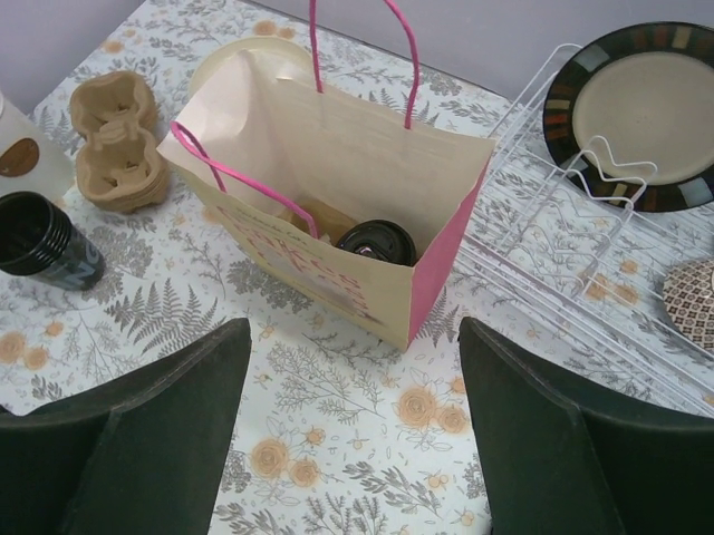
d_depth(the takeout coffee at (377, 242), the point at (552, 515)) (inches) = 13.7
